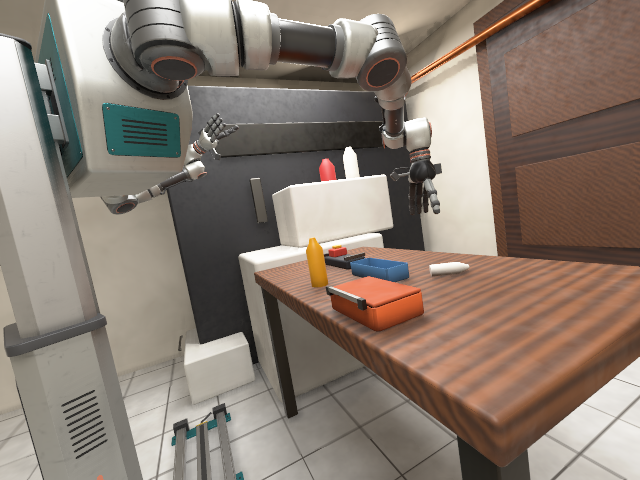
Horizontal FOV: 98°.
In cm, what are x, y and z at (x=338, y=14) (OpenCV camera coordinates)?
(13.3, -162.1, 201.8)

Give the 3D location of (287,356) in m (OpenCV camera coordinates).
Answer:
(-0.172, 0.617, 1.485)

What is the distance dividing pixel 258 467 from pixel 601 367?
4.411 ft

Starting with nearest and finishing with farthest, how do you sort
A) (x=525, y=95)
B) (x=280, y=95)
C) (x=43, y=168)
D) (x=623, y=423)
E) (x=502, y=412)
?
(x=502, y=412) → (x=43, y=168) → (x=623, y=423) → (x=525, y=95) → (x=280, y=95)

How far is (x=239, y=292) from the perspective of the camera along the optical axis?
206.8cm

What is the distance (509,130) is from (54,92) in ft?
7.60

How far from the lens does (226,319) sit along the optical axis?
2034 millimetres

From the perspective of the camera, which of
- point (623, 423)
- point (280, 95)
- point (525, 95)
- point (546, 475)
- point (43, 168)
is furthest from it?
point (280, 95)

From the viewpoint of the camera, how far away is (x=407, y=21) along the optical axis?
2229mm

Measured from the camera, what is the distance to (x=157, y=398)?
74.52 inches

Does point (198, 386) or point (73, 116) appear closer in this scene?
point (73, 116)

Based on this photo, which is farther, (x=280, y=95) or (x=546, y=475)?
(x=280, y=95)

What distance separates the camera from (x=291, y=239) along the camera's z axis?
6.194 ft

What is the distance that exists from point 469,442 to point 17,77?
2.658 feet

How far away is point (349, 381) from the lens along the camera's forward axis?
1731 mm

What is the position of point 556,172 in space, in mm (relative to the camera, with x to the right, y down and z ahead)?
(1441, -411, 1710)

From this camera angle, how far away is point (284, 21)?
1.522ft

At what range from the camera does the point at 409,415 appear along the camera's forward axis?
4.531 feet

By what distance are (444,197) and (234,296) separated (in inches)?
81.41

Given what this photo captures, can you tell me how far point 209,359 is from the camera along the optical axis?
177.5cm

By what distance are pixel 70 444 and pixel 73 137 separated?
0.49 metres

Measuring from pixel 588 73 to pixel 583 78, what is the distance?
0.03 meters

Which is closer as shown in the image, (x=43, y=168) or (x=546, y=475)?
(x=43, y=168)
